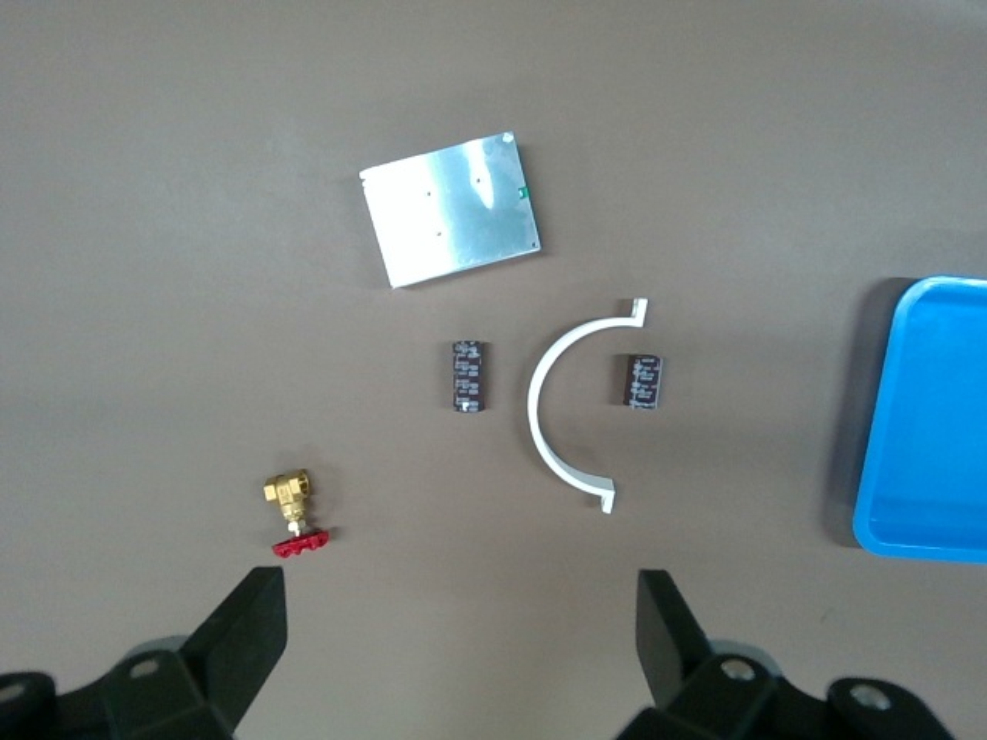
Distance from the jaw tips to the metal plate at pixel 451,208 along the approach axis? around 34 centimeters
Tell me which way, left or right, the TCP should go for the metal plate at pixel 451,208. left
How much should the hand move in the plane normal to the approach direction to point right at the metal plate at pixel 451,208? 3 centimeters to the left and 17 centimeters up
